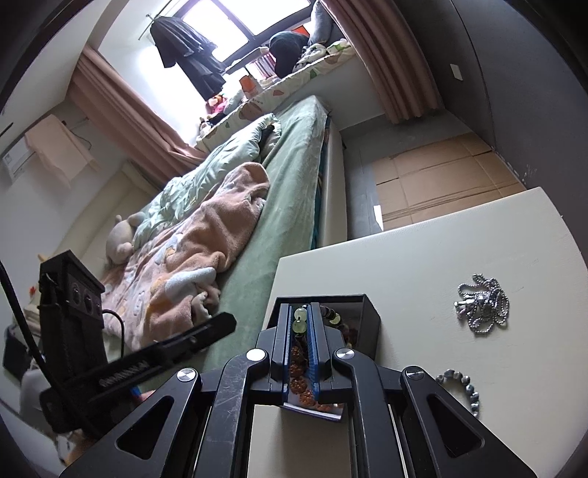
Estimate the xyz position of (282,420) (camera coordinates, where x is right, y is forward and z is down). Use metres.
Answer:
(-0.017, 0.208, 0.191)

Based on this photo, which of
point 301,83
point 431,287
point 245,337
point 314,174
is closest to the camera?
point 431,287

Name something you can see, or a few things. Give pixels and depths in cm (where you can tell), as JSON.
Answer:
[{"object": "silver bead bracelet", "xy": [463, 386]}, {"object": "box", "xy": [368, 316], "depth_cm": 19.3}, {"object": "silver chain necklace", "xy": [483, 305]}]

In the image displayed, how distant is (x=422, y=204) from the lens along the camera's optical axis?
2.722 ft

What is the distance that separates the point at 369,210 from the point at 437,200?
12.71 inches

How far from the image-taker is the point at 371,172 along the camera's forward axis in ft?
3.787

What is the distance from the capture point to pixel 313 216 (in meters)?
0.598

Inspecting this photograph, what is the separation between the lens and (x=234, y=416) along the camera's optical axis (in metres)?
0.050

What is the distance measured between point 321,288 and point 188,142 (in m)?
2.091

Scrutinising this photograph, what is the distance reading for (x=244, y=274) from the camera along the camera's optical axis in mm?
422

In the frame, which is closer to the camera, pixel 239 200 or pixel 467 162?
pixel 239 200

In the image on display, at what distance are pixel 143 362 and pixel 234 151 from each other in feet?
2.715

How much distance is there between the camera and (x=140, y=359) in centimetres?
8.8

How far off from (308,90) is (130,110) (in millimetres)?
1548

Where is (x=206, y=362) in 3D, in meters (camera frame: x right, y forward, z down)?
(-0.155, 0.332, 0.185)

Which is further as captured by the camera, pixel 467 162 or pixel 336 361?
pixel 467 162

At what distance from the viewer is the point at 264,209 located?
53.5 cm

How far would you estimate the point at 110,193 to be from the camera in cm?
168.9
